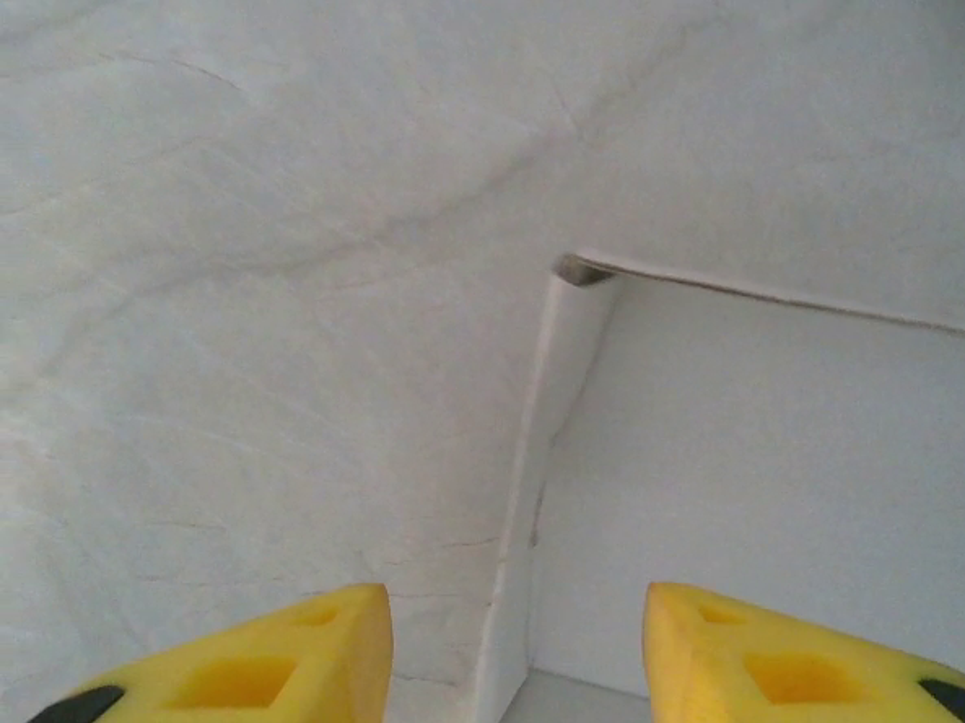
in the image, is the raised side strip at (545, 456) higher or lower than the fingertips Higher.
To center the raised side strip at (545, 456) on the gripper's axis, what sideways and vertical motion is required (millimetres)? 10 millimetres right, then 40 millimetres down.
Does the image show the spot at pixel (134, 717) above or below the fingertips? Below.
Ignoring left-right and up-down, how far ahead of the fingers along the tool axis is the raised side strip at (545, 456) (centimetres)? 10 centimetres.
